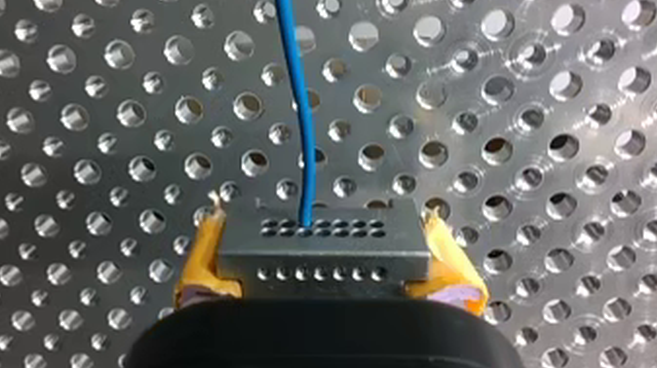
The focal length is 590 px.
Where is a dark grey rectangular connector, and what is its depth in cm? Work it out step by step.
Location: (353, 257)
Endpoints: (218, 258), (428, 247)
Size in the image = √((428 - 218)² + (258 - 247)²) = 210 px
Real size ≈ 4.1 cm
Depth = focal length · real size / size in the image = 590 · 4.1 / 210 = 11.5 cm
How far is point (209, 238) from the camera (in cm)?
12.7
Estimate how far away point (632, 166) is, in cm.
18.7
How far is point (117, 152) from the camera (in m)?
0.204
